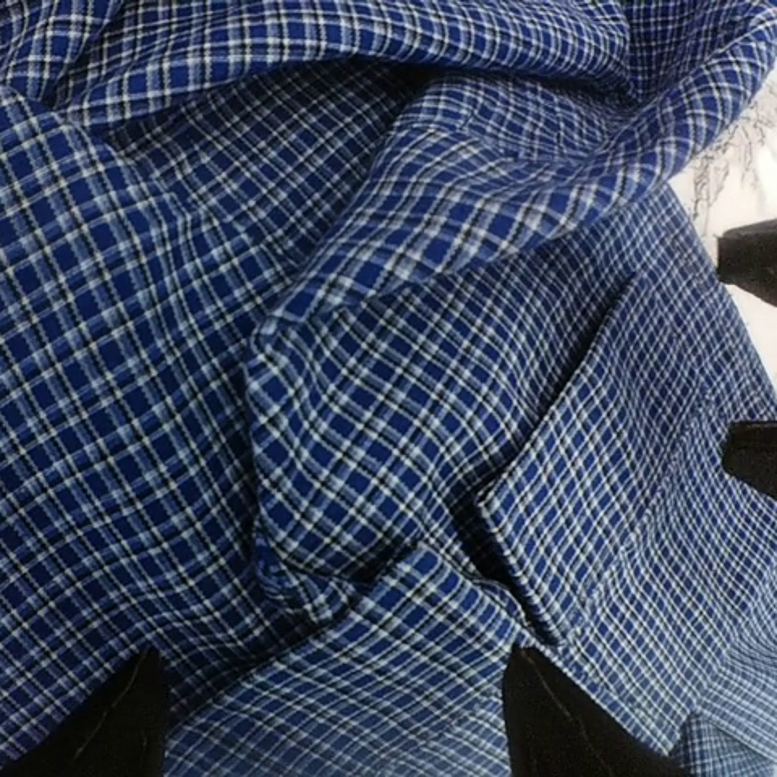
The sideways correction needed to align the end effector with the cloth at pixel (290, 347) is 8 millimeters to the left.
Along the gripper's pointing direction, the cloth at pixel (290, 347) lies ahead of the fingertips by 29 millimeters.
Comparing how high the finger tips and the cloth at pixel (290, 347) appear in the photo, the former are lower.
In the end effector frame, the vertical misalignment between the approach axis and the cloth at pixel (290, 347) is 55 millimeters up.
